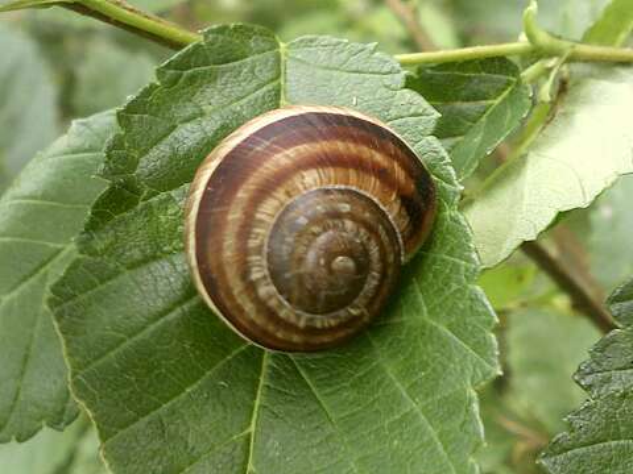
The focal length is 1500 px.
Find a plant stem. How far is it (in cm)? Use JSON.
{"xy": [466, 54], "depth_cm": 16.0}
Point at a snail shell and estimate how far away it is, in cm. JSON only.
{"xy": [305, 225], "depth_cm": 14.1}
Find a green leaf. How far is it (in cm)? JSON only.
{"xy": [474, 105], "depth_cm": 16.4}
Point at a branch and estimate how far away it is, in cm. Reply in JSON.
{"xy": [570, 286], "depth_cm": 19.3}
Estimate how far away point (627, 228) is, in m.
0.215
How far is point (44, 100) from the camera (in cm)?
26.1
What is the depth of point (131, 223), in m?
0.149
